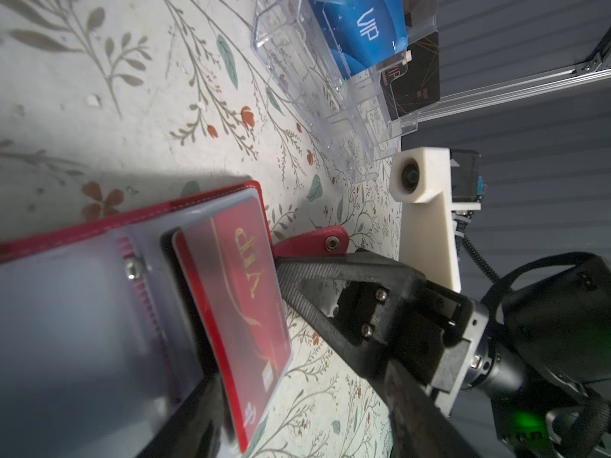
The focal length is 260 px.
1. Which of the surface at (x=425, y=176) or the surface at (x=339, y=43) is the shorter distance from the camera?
Out of the surface at (x=425, y=176) and the surface at (x=339, y=43), closest to the camera is the surface at (x=425, y=176).
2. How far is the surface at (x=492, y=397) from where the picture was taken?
The surface at (x=492, y=397) sits 7.3 inches from the camera.
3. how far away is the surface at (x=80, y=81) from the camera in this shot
The surface at (x=80, y=81) is at a depth of 3.1 inches.
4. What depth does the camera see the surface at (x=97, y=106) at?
Seen from the camera, the surface at (x=97, y=106) lies at a depth of 3.2 inches.
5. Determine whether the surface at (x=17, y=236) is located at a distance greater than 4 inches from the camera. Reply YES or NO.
NO
